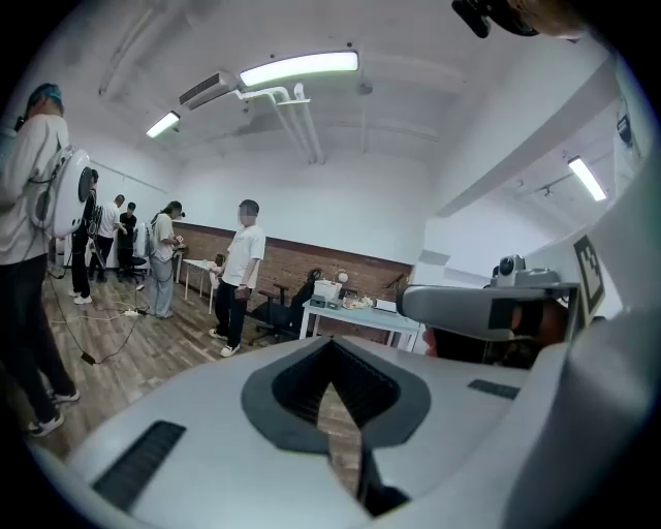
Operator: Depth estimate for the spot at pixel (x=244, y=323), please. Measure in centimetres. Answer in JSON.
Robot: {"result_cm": 213.5}
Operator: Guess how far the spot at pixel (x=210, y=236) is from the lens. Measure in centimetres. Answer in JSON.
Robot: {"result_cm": 270.4}
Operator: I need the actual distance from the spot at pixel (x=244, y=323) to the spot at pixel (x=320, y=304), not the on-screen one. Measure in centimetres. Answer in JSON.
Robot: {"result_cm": 147.9}
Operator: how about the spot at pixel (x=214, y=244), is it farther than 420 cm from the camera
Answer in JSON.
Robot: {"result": false}
